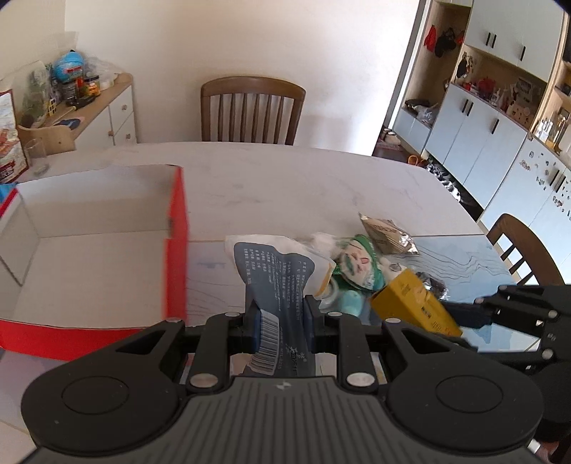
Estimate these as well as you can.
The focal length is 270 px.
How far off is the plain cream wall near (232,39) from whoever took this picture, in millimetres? 875 millimetres.
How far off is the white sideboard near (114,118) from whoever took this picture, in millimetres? 765 millimetres.
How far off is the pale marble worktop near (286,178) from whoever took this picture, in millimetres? 505 millimetres.
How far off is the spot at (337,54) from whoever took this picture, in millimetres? 998 millimetres.
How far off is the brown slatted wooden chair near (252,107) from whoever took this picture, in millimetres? 1082 millimetres.
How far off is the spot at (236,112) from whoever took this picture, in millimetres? 1074 millimetres.
